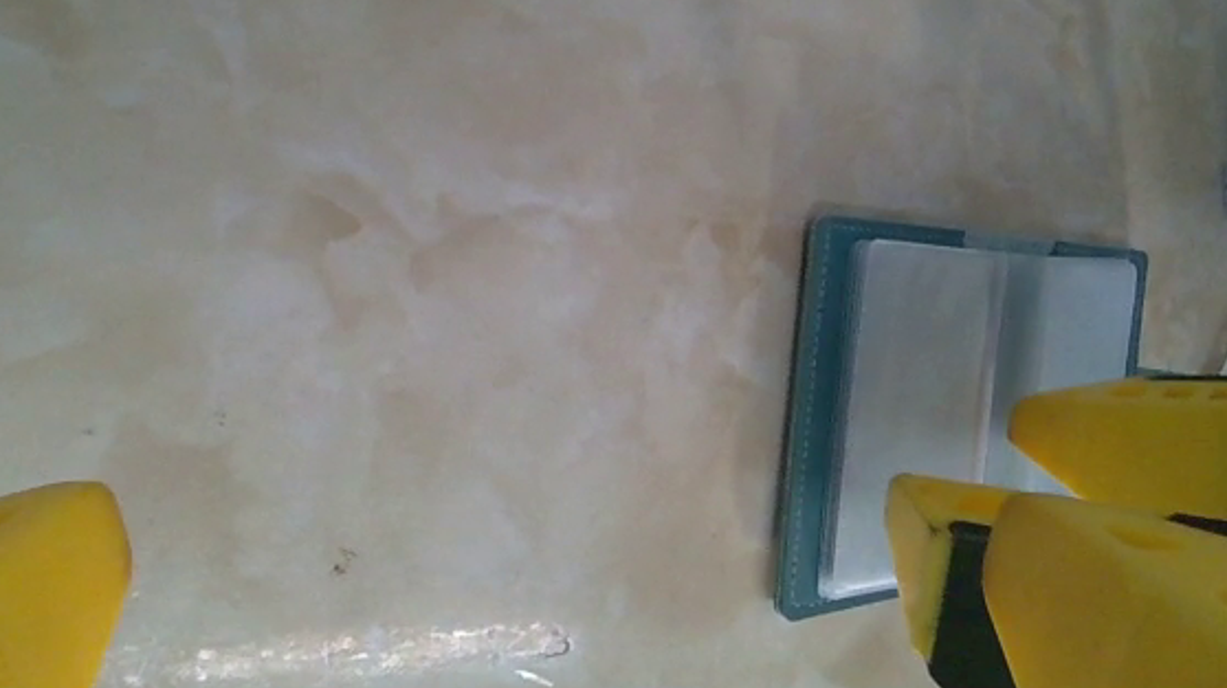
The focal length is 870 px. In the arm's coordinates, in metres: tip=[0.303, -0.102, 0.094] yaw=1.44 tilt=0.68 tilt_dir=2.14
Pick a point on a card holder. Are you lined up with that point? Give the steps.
Card holder: at (937, 368)
Spot straight below the gripper: (329, 384)
Error right in the picture: about 0.165 m
Error up in the picture: about -0.013 m
Picture right, in the arm's axes = (cos(yaw), sin(yaw)) = (cos(1.44), sin(1.44)) = (0.130, 0.991)
Picture up, in the arm's axes = (-sin(yaw), cos(yaw)) = (-0.991, 0.130)
Move = error right * picture right + error up * picture up = 0.165 * (0.130, 0.991) + (-0.013) * (-0.991, 0.130) = (0.034, 0.162) m
Goal = tip + move = (0.303, -0.102) + (0.034, 0.162) = (0.337, 0.060) m
Length of the move = sqrt(0.034^2 + 0.162^2) = 0.166 m
Lined up (within 0.02 m)? 0.166 >= 0.02, so no
